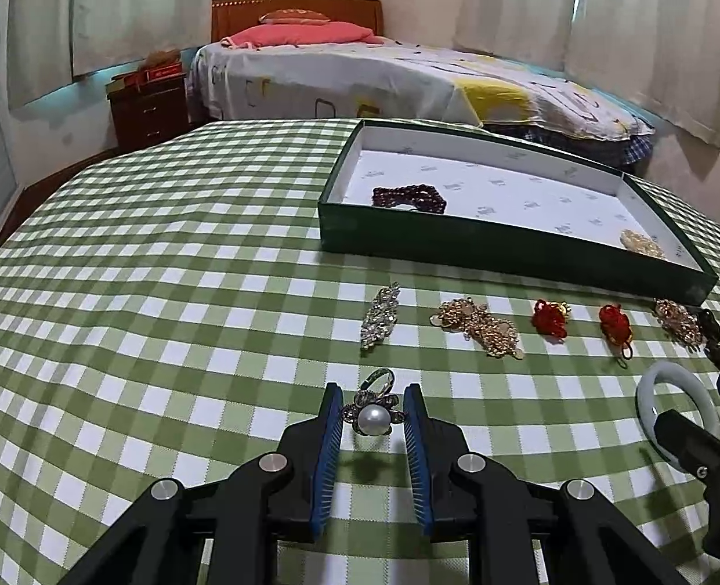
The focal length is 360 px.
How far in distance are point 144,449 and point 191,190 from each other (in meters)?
0.252

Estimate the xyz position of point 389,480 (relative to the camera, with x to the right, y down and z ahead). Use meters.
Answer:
(0.011, 0.071, 0.123)

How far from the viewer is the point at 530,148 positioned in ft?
1.150

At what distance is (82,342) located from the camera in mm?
161

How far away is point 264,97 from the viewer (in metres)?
1.098

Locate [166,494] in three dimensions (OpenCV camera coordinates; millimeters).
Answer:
(-44, 45, 62)

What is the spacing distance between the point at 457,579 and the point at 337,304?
146 millimetres

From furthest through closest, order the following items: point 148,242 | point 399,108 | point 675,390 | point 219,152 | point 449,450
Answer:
point 399,108 → point 219,152 → point 148,242 → point 675,390 → point 449,450

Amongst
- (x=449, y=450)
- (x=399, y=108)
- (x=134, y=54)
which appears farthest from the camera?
(x=134, y=54)

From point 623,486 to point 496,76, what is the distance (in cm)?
98.0

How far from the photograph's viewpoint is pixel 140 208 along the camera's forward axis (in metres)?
0.279

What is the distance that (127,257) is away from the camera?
0.222 metres

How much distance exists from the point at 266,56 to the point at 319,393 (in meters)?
1.310

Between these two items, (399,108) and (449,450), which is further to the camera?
(399,108)

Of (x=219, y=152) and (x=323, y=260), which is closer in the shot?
(x=323, y=260)

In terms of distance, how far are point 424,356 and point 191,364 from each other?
114mm

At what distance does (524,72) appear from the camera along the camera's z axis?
1257mm

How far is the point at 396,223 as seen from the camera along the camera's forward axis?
0.681 ft

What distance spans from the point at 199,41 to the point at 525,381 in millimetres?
2451

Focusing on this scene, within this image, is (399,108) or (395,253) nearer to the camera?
(395,253)

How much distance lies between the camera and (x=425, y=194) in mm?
264

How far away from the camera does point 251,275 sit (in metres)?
0.210

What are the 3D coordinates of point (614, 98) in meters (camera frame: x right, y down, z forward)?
(1.207, -0.959, 1.211)
